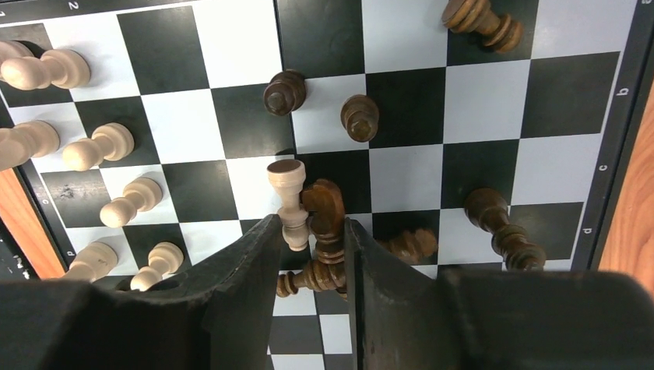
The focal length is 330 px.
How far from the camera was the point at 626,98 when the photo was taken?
0.429 feet

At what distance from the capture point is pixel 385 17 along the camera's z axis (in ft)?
0.408

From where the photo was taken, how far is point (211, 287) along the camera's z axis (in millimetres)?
71

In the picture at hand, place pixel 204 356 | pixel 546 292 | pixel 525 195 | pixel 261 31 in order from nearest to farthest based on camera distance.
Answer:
1. pixel 546 292
2. pixel 204 356
3. pixel 261 31
4. pixel 525 195

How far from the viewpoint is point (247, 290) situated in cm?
9.1

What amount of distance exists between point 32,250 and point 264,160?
170 mm

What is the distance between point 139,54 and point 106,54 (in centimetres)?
1.5

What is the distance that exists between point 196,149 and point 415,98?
98mm

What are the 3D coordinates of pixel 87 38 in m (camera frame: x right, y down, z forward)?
(-0.098, -0.060, 0.134)

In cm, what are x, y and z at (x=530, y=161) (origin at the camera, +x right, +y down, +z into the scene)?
(8.8, -1.0, 14.4)

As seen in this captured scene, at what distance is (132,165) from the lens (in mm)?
156

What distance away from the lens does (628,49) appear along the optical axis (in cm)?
12.4

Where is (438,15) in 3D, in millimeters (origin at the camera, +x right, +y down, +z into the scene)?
(41, -63, 123)

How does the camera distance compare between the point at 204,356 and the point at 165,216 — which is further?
the point at 165,216

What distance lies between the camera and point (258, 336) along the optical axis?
0.340ft

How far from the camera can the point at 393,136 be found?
0.468 feet

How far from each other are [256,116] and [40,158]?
109mm

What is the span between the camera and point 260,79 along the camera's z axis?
0.136m

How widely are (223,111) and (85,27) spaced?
2.48 inches

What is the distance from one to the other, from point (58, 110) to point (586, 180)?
0.236 m

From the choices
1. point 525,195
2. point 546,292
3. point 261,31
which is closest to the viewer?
point 546,292

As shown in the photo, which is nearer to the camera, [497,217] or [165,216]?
[497,217]

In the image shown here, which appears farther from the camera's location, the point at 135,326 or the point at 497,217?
the point at 497,217
